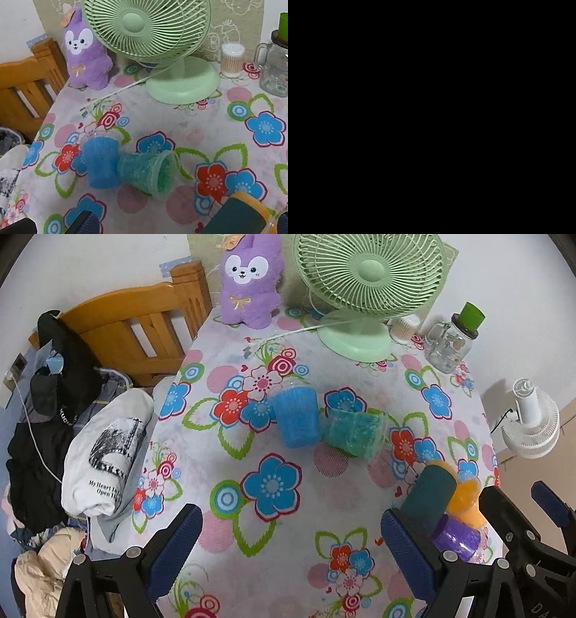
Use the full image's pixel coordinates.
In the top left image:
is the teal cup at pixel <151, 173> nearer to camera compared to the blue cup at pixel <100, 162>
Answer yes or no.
yes
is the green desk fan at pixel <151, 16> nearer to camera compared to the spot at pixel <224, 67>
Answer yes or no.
yes
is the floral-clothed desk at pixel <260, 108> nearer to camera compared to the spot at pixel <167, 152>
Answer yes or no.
no
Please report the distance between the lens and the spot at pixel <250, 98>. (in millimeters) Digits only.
432
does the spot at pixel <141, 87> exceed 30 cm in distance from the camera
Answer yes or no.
yes
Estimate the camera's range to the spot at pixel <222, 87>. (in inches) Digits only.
18.6
